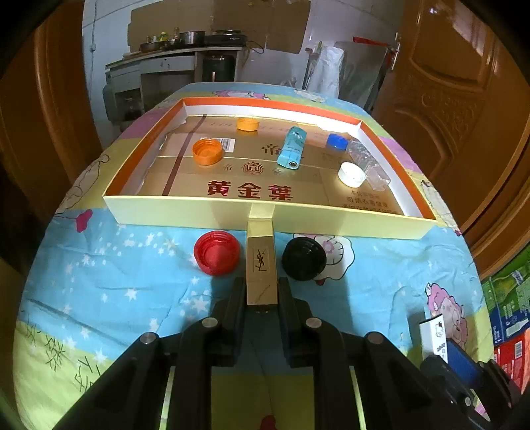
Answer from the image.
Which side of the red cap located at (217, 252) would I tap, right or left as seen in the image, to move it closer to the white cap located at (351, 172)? Left
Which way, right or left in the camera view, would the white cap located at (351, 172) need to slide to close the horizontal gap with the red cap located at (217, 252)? Left
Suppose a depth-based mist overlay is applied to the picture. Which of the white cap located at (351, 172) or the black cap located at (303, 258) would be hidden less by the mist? The black cap
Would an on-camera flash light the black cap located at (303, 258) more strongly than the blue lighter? Yes
